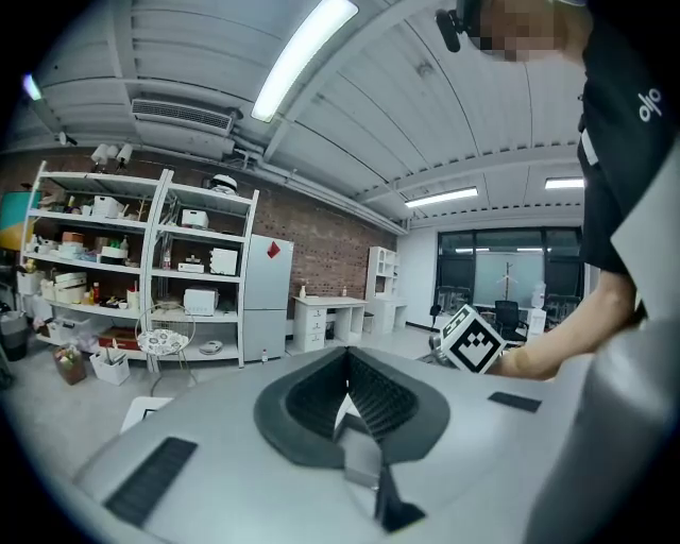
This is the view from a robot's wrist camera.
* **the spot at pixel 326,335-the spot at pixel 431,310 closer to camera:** The spot at pixel 326,335.
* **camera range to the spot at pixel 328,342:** 8.7 feet.
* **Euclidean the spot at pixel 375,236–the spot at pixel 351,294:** 5.3 feet.
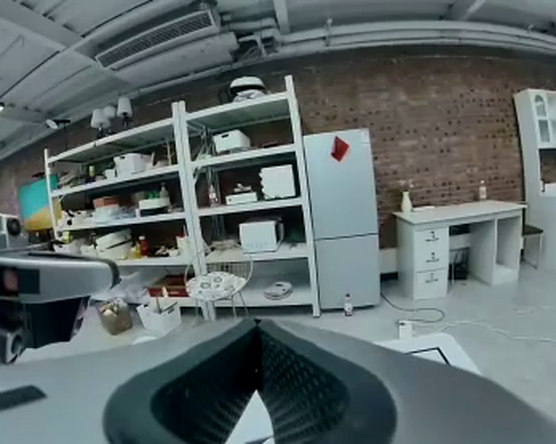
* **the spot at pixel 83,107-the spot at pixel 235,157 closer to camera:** The spot at pixel 235,157.
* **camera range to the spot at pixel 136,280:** 7.5 feet.
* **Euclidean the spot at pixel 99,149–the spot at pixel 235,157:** 5.5 feet.
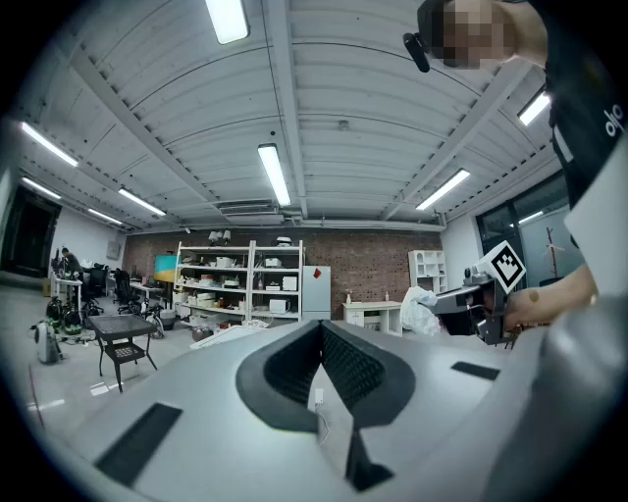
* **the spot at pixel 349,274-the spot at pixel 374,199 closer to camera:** The spot at pixel 374,199.
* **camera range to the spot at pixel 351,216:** 12.3 feet.
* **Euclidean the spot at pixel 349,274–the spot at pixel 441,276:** 7.9 feet.
